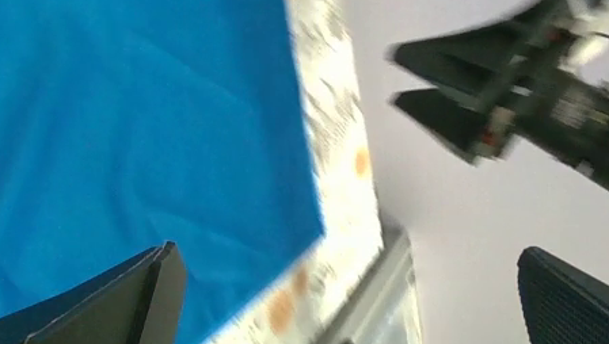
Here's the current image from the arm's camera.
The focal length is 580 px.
<question>From the camera, how far is pixel 292,224 (m)? Answer in JSON.</question>
<answer>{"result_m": 0.544}</answer>
<question>How far does pixel 239,234 sit from pixel 80,275 (m)? Answer in JSON.</question>
<answer>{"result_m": 0.151}</answer>
<question>distance from camera to pixel 80,275 (m)? Answer in JSON.</question>
<answer>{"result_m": 0.346}</answer>
<question>If you measured from the camera, how much farther would pixel 239,234 be than pixel 92,205 (m)? Answer in JSON.</question>
<answer>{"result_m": 0.123}</answer>
<question>Tell me how far it is between pixel 92,205 and pixel 368,340. Give it in m. Answer in JSON.</question>
<answer>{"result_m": 0.433}</answer>
<question>What's the camera depth reading for pixel 499,168 (m)? Answer in JSON.</question>
<answer>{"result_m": 0.706}</answer>
